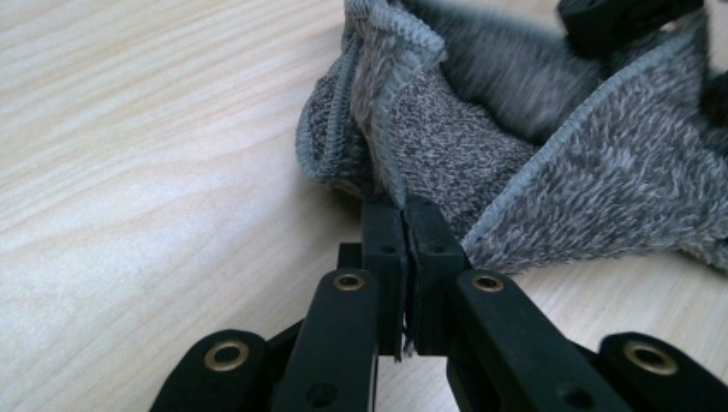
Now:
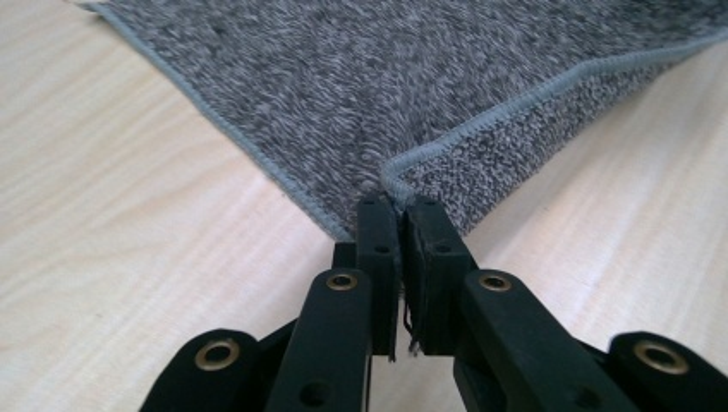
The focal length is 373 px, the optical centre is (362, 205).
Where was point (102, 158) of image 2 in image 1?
[23, 153]
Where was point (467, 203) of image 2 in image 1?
hidden
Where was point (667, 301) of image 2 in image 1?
out of view
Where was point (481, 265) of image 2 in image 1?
hidden
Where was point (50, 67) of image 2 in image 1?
out of view
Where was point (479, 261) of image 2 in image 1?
hidden
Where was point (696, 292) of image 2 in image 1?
out of view
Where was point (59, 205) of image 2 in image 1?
out of view
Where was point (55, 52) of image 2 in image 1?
out of view
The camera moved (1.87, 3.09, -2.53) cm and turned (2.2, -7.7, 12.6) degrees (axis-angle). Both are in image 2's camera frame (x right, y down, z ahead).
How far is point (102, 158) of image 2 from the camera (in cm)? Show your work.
Same point in image 1: (23, 153)
Lens distortion: small
Without the rotation = (23, 153) rotated by (-2.2, 7.7, -12.6) degrees = (104, 234)
Parallax in y = 234 - 158 = 76 px
Pixels from centre = 234 - 205 = 29 px
Depth = (focal length × move down - pixels from centre × move ahead) / parallax = (373 × 3.09 - 29 × (-2.53)) / 76 = (1152.57 - (-73.37)) / 76 = 1225.94 / 76 = 16.1 cm
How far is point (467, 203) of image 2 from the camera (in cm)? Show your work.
Same point in image 1: hidden, so can't triangulate
Depth by eye ≈ 12.8 cm
